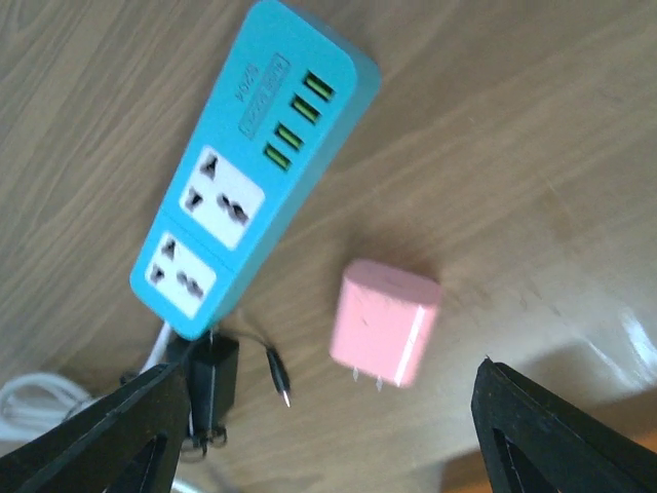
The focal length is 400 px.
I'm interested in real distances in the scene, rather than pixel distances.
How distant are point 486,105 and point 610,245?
0.07m

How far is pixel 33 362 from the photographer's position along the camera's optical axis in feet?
1.08

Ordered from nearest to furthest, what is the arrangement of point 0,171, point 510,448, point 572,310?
1. point 510,448
2. point 572,310
3. point 0,171

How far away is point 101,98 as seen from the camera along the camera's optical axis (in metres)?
0.21

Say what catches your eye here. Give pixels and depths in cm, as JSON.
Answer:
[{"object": "strip", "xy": [252, 169], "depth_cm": 16.2}, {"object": "plug", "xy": [385, 321], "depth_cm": 16.7}]

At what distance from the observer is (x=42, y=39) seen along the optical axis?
21.6 centimetres

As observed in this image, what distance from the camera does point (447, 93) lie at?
156 mm

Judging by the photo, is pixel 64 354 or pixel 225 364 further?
pixel 64 354

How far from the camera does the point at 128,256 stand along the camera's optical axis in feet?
0.81

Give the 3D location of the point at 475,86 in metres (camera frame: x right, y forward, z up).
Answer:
(0.055, 0.152, 0.061)

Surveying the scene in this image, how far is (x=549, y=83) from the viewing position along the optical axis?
0.471ft

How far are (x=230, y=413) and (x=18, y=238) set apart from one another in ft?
0.64

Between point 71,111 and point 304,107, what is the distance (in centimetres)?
16.0

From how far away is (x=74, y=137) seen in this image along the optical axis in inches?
9.11

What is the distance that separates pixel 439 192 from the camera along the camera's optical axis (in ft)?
0.56

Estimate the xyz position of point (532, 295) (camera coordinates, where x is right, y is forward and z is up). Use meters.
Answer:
(0.086, 0.170, -0.020)

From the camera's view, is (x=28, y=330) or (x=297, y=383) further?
(x=28, y=330)

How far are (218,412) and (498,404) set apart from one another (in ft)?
0.63
